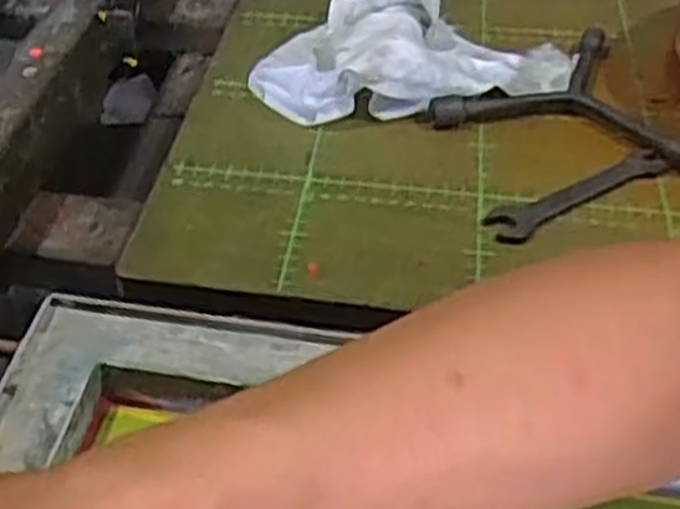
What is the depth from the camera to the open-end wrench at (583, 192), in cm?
53.1
